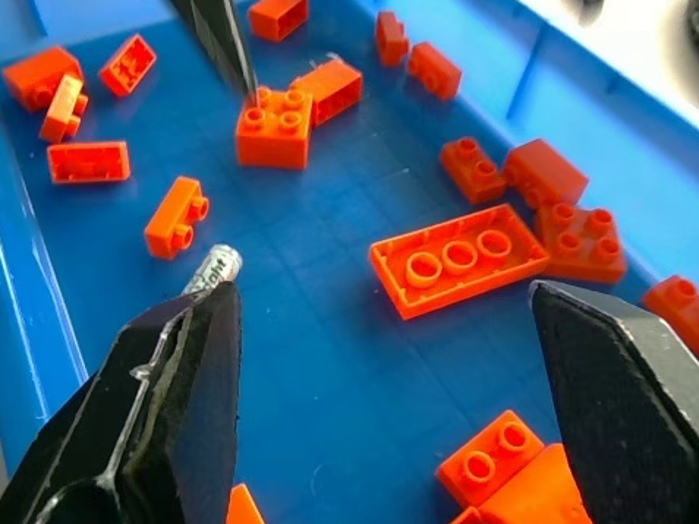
whats closer to the camera the spot at pixel x=462, y=444 or the spot at pixel x=323, y=231 Answer: spot at pixel x=462, y=444
From this vantage point, how far off is the spot at pixel x=421, y=315 in cm? Leave out the unit. Answer: 20.9
Distance from camera: which is greater, the spot at pixel x=402, y=166 or the spot at pixel x=169, y=286? Answer: spot at pixel x=402, y=166
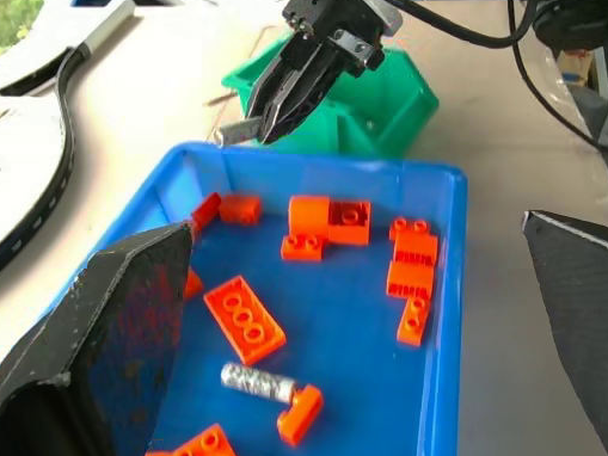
whats closer to the camera the spot at pixel x=71, y=321 or the spot at pixel x=255, y=183 Answer: spot at pixel x=71, y=321
From this vantage point, how far off is the spot at pixel x=43, y=68 in cm? Leave out the unit. Answer: 59.2
Distance from camera: which is greater, the spot at pixel x=417, y=271 or the spot at pixel x=98, y=297? Answer: spot at pixel x=417, y=271
